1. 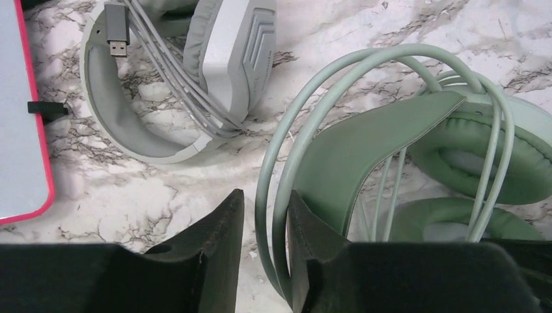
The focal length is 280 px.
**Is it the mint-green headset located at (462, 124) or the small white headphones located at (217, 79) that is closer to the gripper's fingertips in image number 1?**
The small white headphones.

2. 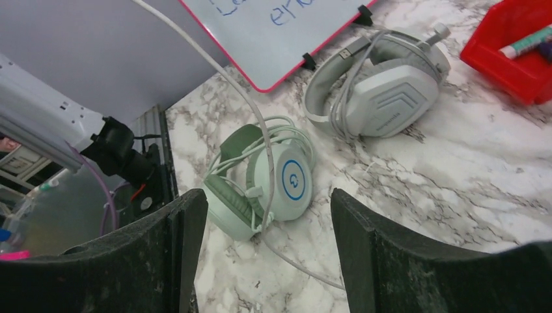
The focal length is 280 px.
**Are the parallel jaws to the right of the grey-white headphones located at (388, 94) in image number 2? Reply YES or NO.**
NO.

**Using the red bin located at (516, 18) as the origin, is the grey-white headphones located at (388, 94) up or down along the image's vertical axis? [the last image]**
Down.

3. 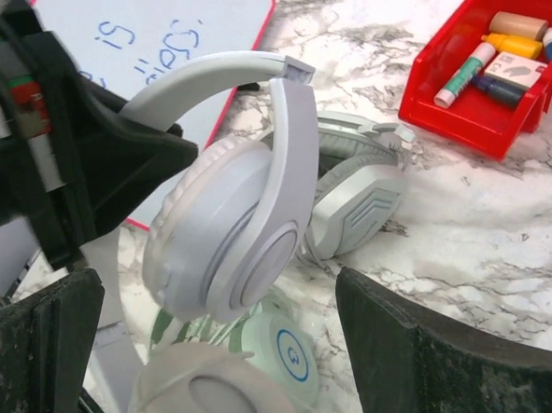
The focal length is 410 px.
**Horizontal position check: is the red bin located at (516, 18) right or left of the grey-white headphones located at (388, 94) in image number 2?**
Right.

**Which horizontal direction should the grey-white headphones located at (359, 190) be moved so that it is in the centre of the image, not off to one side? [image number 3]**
Left.

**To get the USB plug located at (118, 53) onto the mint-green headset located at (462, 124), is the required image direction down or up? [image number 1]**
Down.

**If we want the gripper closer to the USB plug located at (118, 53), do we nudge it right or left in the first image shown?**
Left.

